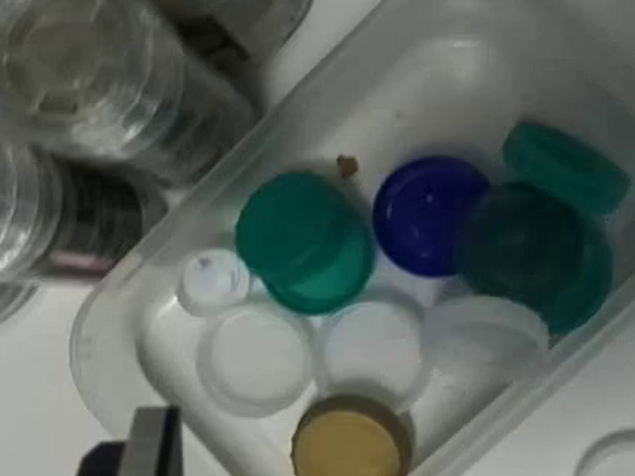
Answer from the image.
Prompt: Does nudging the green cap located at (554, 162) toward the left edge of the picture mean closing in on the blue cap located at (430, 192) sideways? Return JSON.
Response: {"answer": "yes"}

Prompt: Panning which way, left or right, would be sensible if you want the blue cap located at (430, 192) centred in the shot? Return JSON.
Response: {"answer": "right"}

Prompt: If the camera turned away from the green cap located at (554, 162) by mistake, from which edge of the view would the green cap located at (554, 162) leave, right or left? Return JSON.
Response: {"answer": "right"}

